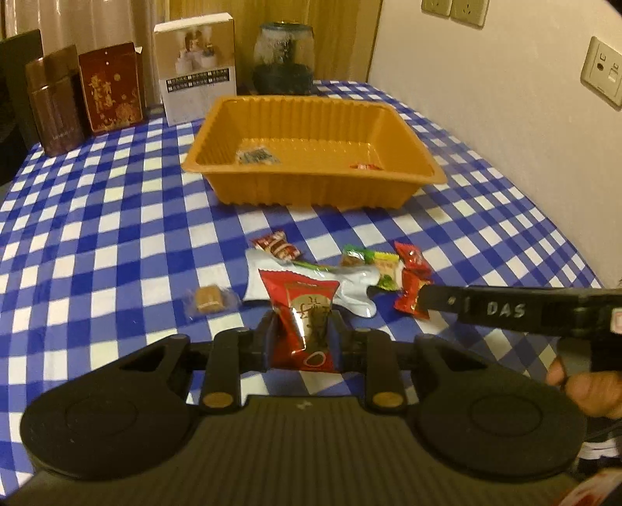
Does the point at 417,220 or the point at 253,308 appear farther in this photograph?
the point at 417,220

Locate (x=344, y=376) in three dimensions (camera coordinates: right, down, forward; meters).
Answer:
(0.031, 0.099, 0.202)

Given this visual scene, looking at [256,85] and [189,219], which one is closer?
[189,219]

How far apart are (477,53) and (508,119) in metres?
0.146

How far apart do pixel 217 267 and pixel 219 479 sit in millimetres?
237

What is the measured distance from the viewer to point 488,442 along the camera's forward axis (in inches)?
1.54

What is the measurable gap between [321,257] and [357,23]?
2.128 feet

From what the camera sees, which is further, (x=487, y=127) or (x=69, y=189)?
(x=487, y=127)

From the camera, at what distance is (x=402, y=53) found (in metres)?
0.561

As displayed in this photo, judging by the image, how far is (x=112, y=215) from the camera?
0.960 feet

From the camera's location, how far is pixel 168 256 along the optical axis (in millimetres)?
264

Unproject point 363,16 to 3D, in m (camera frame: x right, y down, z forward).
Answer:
(0.151, -0.582, 0.552)

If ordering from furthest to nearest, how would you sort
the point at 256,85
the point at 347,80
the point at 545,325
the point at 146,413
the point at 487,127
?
the point at 347,80, the point at 256,85, the point at 487,127, the point at 545,325, the point at 146,413

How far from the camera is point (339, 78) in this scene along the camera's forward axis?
2.214 feet

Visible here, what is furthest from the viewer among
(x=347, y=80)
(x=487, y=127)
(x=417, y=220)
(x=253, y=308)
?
(x=347, y=80)

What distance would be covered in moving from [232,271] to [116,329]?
0.121m

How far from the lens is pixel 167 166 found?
36.7 centimetres

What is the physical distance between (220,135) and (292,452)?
37.2 centimetres

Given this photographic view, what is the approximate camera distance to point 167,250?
269 millimetres

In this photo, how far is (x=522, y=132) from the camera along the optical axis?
0.376 meters

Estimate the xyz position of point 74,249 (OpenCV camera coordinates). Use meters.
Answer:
(-0.258, 0.004, 0.251)

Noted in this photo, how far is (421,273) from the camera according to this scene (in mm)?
260

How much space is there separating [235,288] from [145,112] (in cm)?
44.9
